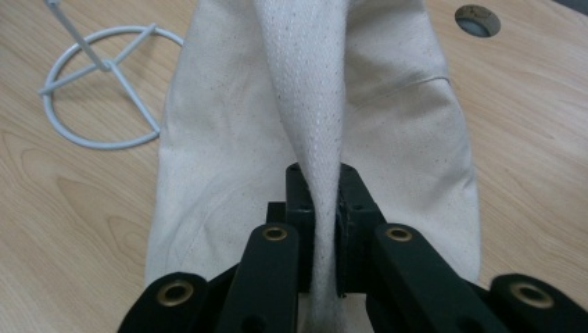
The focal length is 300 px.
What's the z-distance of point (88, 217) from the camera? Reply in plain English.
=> The depth is 8.9 inches.
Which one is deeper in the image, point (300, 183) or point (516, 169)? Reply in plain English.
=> I'd go with point (516, 169).
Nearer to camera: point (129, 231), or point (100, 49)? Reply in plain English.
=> I'd say point (129, 231).
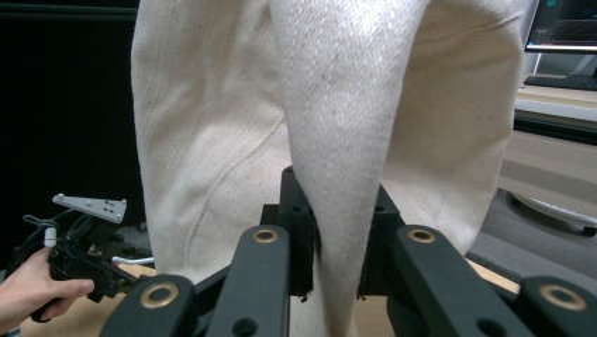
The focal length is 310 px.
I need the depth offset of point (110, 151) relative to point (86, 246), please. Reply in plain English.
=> I'd say 28.4 inches.
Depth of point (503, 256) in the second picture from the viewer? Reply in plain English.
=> Close to 56.6 inches.
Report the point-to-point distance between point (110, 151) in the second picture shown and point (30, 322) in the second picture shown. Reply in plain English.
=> That's roughly 30.7 inches.
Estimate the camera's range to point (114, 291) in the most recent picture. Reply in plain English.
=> Roughly 13.9 inches.
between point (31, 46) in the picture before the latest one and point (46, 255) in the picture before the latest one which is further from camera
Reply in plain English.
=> Point (31, 46) in the picture before the latest one is the farther one.
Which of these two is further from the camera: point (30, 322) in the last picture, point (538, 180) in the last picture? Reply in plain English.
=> It would be point (538, 180) in the last picture.
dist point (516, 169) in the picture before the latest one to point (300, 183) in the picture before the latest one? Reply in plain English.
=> Approximately 9.8 inches.
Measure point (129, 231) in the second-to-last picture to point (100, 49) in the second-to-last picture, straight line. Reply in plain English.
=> approx 7.3 inches
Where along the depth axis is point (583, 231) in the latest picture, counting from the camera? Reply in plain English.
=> Maybe 62.9 inches.
